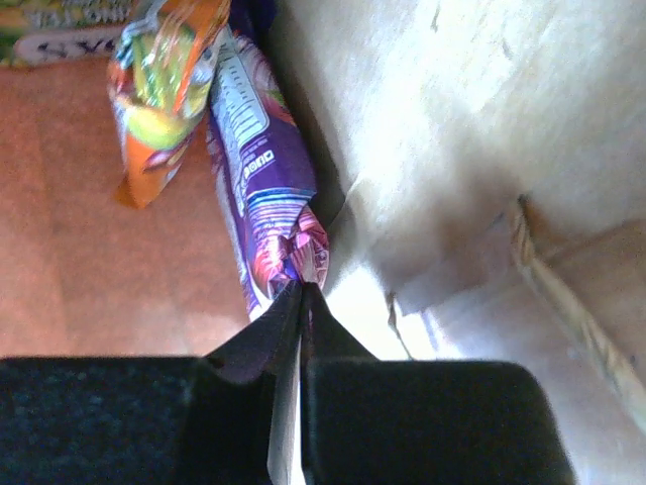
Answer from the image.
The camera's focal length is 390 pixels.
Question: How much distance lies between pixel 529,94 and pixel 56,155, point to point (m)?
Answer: About 0.261 meters.

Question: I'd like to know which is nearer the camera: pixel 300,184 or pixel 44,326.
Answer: Pixel 300,184.

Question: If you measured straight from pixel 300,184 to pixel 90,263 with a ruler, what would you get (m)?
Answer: About 0.147 meters.

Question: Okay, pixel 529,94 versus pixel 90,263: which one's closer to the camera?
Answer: Pixel 529,94.

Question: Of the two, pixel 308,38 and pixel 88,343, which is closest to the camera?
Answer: Pixel 308,38.

